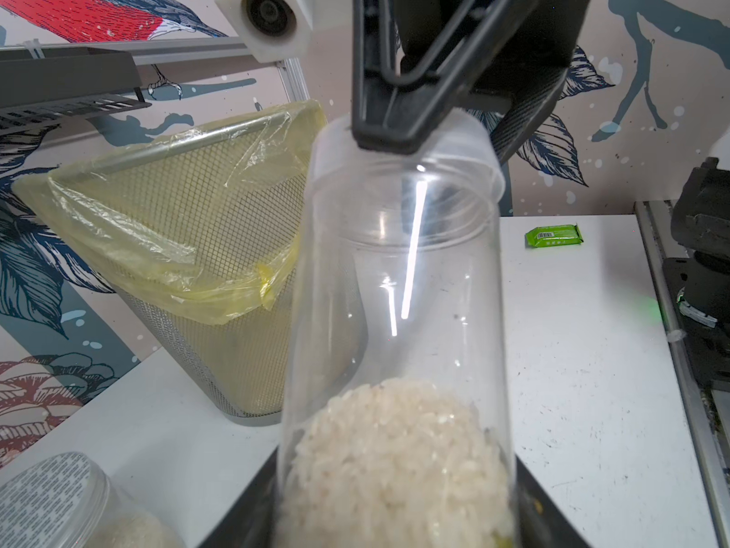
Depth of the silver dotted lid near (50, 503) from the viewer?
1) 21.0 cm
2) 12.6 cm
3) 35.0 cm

1)

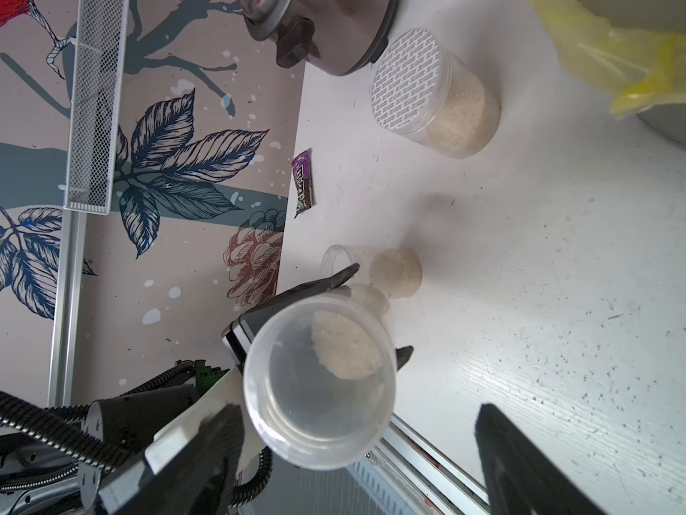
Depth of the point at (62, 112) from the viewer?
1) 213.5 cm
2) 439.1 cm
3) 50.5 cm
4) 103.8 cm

3)

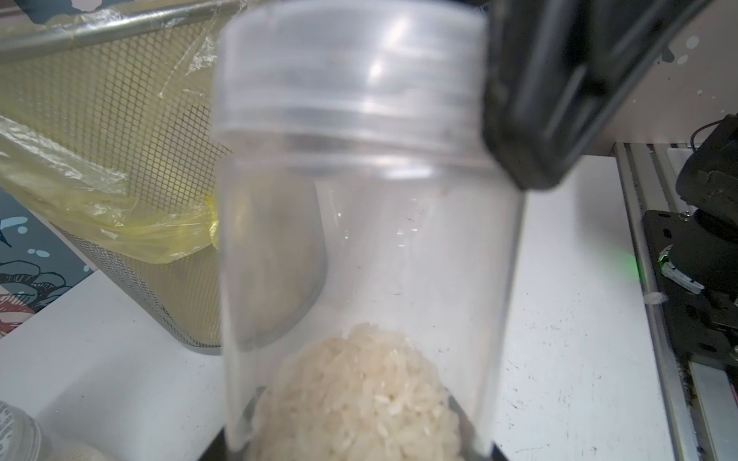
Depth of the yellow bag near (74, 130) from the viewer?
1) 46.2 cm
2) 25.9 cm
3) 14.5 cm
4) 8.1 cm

3)

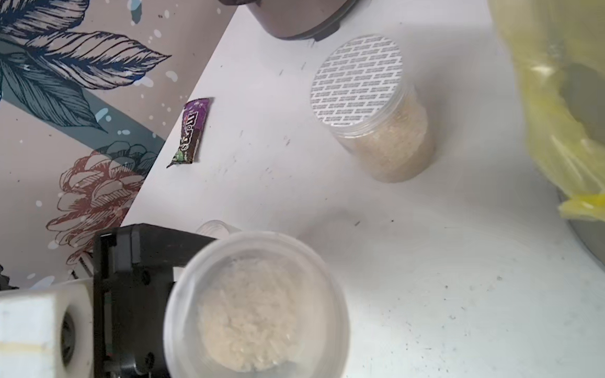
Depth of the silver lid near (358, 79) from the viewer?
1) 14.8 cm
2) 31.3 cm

2)

